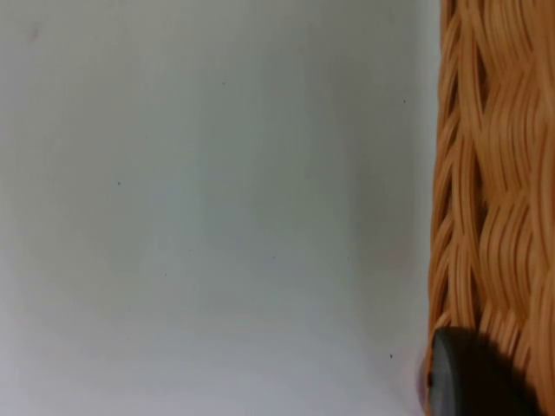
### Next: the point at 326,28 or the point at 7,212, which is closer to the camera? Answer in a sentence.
I'd say the point at 7,212.

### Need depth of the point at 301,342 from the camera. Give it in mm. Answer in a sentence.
It's about 296 mm away.

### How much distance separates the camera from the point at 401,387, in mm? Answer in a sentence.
I'd estimate 324 mm.

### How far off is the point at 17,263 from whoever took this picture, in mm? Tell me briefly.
Estimated at 238 mm.

